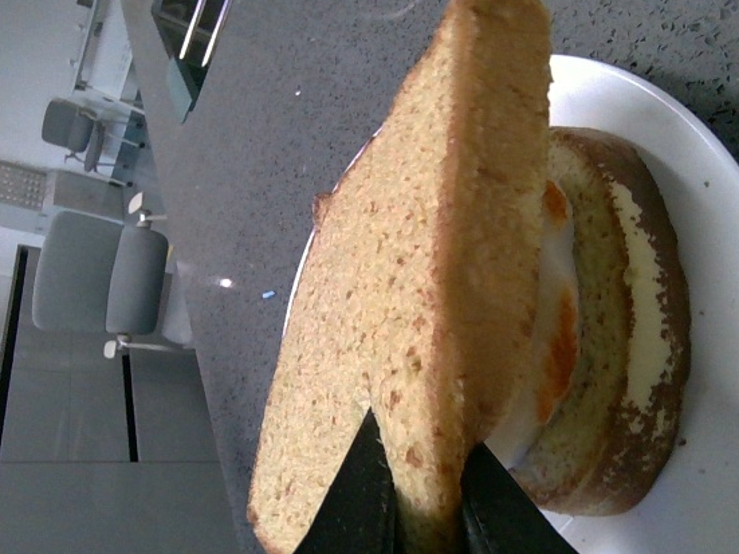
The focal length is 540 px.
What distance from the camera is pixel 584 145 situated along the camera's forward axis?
147 mm

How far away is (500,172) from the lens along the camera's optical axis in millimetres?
81

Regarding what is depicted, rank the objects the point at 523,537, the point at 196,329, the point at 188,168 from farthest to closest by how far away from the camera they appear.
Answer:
the point at 188,168, the point at 196,329, the point at 523,537

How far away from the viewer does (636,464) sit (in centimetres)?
13.0

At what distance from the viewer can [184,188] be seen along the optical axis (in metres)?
0.644

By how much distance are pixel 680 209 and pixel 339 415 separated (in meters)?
0.098

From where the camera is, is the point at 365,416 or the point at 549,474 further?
the point at 549,474

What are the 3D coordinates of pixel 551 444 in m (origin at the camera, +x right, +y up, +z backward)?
(0.045, -0.042, -0.133)

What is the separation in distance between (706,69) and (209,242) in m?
0.447

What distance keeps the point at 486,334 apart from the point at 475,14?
0.175 feet

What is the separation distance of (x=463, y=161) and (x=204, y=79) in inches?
25.84

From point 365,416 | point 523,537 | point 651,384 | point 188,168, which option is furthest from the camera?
point 188,168

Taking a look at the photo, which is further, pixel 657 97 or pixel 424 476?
pixel 657 97

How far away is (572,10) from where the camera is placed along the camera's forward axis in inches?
7.89

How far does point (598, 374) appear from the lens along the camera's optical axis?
13.1cm

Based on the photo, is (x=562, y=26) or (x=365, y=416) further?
(x=562, y=26)

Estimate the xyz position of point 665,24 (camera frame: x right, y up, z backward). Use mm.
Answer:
(91, 78, -168)

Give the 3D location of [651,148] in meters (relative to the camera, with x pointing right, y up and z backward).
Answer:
(0.075, 0.034, -0.144)

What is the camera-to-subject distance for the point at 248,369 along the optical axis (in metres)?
0.387

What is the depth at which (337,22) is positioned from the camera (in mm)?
370

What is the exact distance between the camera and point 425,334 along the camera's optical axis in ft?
0.246

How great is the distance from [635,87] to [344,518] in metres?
0.138

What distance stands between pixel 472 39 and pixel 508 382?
55 millimetres
